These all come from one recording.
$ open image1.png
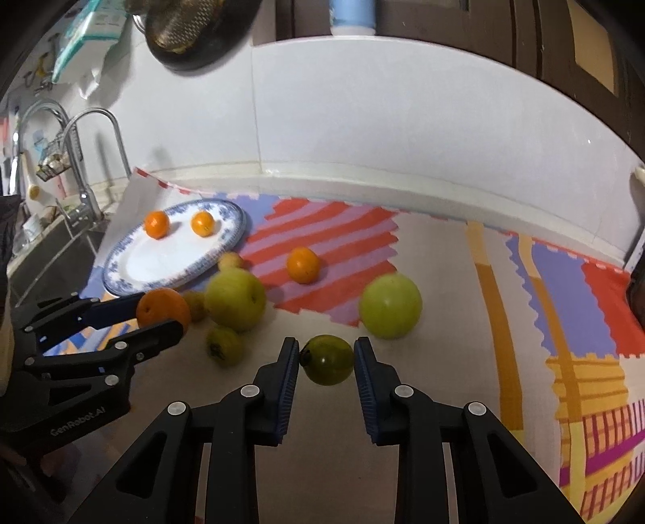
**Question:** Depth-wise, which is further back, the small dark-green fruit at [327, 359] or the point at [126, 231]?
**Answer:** point at [126, 231]

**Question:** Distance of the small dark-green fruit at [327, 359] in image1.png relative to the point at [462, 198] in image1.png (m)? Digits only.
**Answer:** 0.287

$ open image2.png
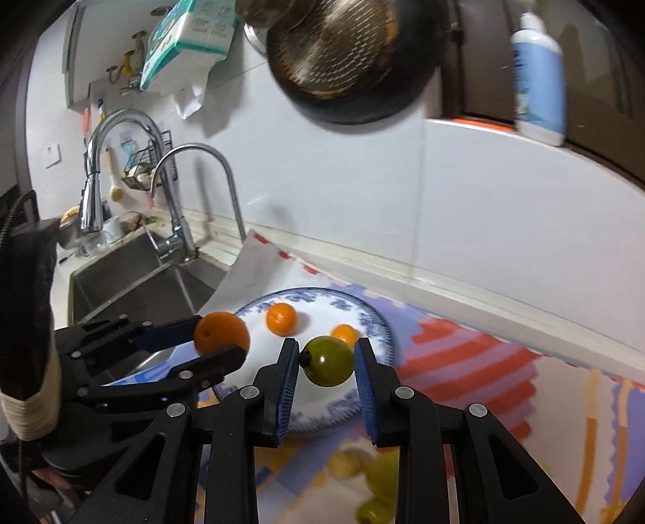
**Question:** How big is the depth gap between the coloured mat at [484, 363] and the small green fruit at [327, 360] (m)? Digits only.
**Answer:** 0.120

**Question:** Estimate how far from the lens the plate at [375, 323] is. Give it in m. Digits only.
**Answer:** 0.295

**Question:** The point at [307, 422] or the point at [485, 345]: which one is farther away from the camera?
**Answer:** point at [485, 345]

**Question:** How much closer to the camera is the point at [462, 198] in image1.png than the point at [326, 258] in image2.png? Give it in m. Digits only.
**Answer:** 0.100

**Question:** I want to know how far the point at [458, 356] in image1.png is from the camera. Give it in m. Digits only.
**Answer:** 0.172

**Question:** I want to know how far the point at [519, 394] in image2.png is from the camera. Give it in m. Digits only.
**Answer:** 0.184

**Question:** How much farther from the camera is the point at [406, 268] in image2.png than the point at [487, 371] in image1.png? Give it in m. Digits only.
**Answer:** 0.161

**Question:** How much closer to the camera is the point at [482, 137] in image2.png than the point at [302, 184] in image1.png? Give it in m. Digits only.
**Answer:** 0.147

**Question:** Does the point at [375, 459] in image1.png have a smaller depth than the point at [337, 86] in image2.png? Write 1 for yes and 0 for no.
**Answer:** 1

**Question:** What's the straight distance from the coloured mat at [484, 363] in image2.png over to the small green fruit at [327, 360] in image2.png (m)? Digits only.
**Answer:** 0.235

